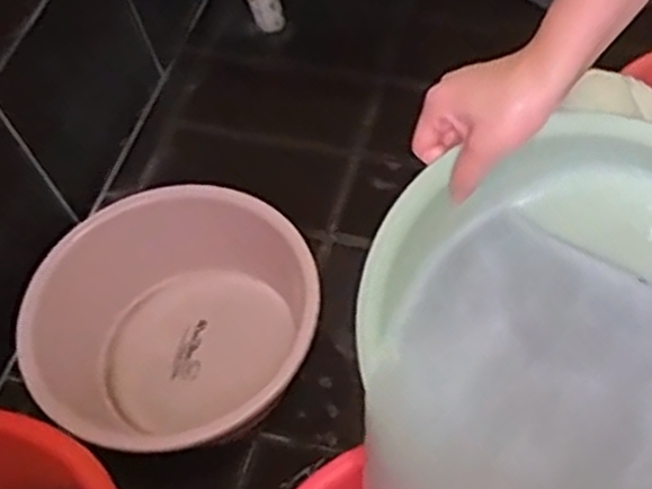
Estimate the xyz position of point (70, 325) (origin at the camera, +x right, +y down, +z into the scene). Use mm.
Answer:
(-315, 102, 1105)

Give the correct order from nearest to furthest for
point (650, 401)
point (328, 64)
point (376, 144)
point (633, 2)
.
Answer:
point (633, 2)
point (650, 401)
point (376, 144)
point (328, 64)

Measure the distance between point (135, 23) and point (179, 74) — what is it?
14.4cm

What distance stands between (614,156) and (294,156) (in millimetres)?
878

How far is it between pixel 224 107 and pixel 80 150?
240 millimetres

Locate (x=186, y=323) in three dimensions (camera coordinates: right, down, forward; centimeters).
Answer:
(-18.9, 11.0, 119.3)

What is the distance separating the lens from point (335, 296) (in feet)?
3.968

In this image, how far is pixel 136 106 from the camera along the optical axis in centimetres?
138.7

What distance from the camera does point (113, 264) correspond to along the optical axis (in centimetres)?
111.6

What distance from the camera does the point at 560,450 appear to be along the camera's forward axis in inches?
22.33

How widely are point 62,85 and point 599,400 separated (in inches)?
35.70

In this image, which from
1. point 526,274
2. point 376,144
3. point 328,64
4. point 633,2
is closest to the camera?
point 633,2

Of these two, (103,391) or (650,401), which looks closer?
(650,401)

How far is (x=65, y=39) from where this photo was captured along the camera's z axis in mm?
1195

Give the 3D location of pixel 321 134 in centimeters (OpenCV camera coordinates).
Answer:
(-0.5, -18.8, 147.0)

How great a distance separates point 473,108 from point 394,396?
0.705 ft

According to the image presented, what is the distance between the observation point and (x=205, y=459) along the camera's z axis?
1103mm

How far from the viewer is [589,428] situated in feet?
1.848

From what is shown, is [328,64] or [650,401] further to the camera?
[328,64]

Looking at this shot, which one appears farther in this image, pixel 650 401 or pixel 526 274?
pixel 526 274

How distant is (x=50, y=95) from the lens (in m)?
1.204

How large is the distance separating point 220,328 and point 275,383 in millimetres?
217

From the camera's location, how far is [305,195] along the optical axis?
145.1cm
